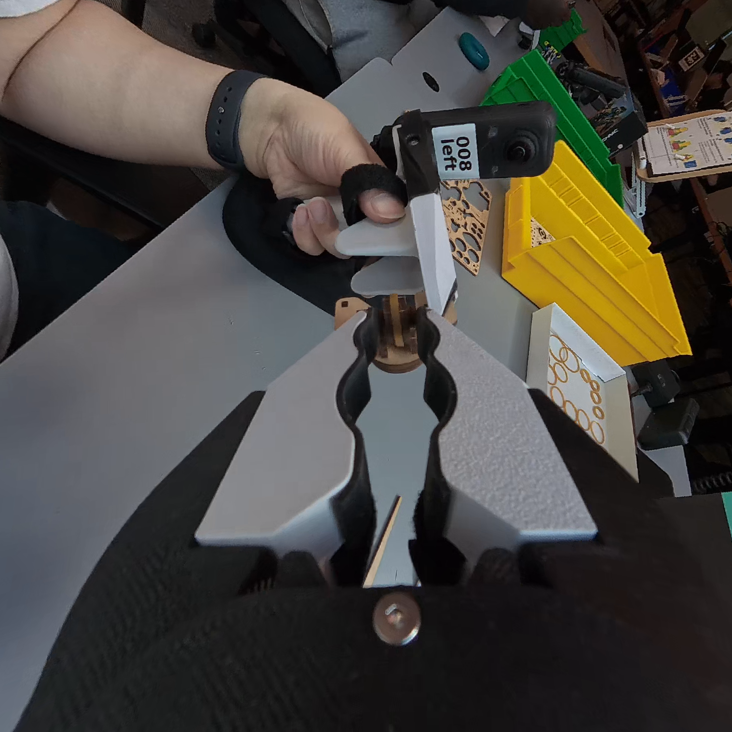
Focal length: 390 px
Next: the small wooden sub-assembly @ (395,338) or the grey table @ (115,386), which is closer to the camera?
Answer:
small wooden sub-assembly
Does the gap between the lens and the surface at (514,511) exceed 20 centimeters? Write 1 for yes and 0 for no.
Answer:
0
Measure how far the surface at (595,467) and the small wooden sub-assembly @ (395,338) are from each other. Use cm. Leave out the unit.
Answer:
8.5
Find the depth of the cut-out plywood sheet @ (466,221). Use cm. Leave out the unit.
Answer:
47.5
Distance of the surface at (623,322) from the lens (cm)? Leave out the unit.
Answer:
48.0
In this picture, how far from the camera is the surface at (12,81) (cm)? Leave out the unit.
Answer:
27.7
